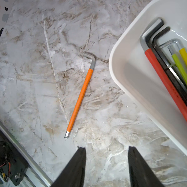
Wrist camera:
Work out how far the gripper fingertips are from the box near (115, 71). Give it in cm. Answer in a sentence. The box near (115, 71) sits 12.9 centimeters from the gripper's fingertips.
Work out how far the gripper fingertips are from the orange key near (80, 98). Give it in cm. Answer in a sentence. The orange key near (80, 98) sits 18.5 centimeters from the gripper's fingertips.
